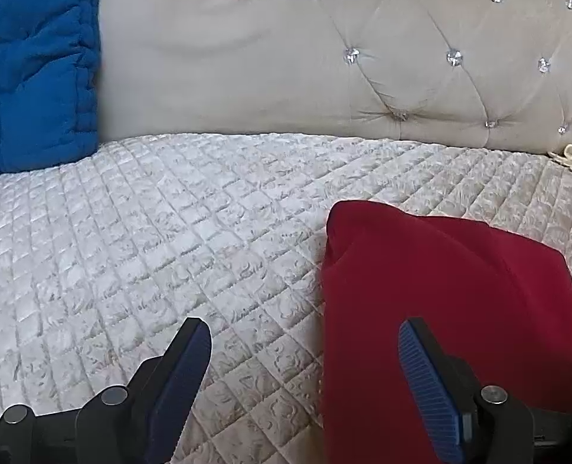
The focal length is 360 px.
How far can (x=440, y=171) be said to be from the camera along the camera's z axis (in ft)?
1.49

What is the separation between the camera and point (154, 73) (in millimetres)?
561

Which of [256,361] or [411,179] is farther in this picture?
[411,179]

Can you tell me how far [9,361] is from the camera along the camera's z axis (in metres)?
0.24

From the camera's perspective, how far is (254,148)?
52.3 cm

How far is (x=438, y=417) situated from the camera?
7.5 centimetres

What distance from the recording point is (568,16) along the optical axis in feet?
1.27

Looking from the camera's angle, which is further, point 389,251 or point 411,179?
point 411,179

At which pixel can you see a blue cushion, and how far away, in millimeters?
(16,64), 471 millimeters

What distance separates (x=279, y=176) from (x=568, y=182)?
0.44 metres

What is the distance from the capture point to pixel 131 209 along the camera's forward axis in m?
0.42

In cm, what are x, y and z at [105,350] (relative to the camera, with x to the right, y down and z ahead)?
(-15.0, 9.7, 26.3)

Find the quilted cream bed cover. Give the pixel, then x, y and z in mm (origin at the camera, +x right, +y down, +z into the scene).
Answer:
(128, 259), at (-163, 28, 350)

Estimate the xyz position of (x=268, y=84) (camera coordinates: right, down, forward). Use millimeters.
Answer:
(-29, -232, 537)

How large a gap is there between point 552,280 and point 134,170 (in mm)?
516

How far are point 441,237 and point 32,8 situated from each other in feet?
2.31

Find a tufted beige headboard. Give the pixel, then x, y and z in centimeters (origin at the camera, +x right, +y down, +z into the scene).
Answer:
(364, 69), at (11.5, -24.3, 49.4)

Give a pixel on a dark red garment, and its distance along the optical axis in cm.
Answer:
(447, 317), 20.4 cm

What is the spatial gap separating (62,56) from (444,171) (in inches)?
24.91

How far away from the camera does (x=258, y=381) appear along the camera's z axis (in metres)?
0.24
